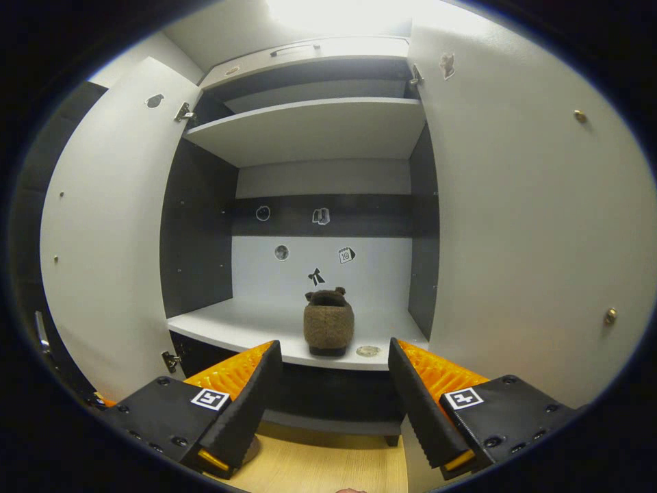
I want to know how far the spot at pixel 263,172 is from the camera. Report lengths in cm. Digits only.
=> 58.3
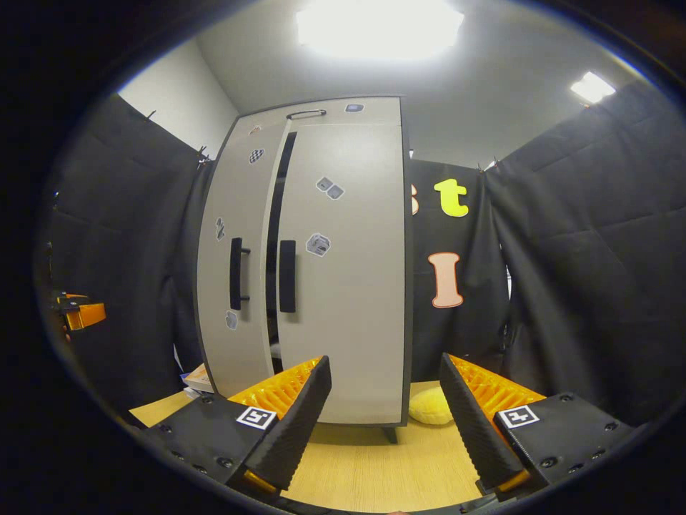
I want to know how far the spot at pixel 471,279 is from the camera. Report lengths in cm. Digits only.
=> 103.9
